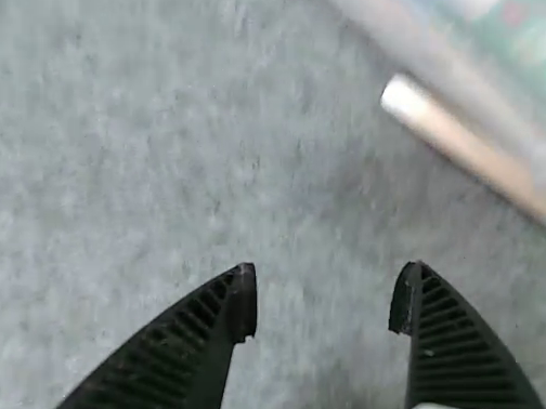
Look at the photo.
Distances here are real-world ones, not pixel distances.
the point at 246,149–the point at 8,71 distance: 9 centimetres
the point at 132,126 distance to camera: 18 centimetres
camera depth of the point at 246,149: 18 centimetres
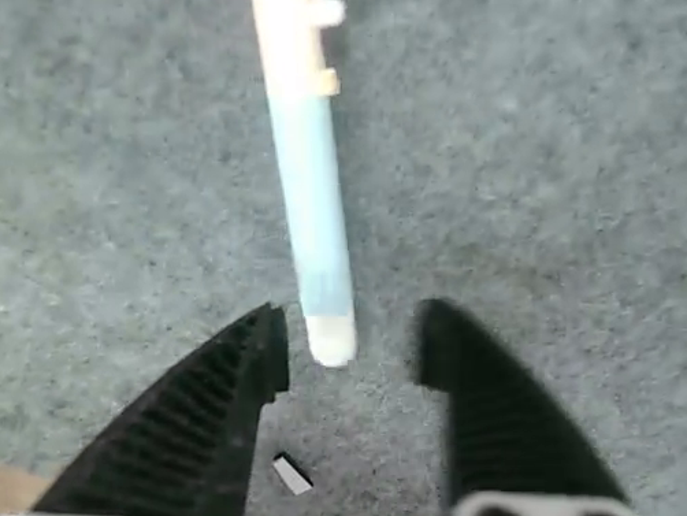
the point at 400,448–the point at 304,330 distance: 4 centimetres
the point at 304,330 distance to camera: 15 centimetres
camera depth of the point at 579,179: 14 centimetres
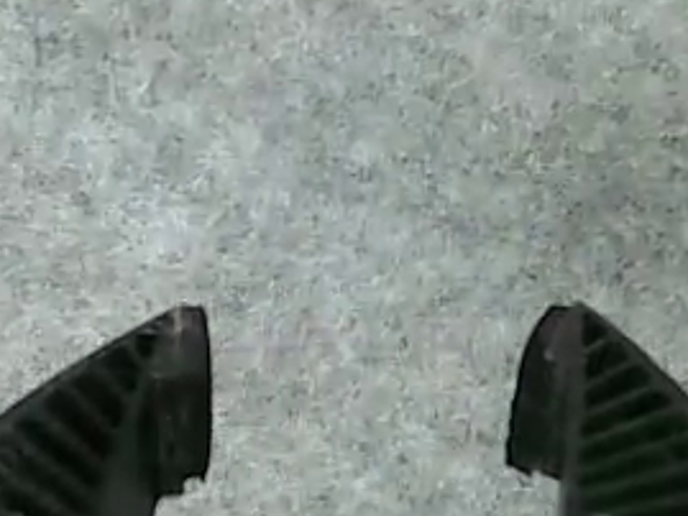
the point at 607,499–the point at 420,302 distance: 12 centimetres
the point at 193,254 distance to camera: 22 centimetres
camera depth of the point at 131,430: 11 centimetres
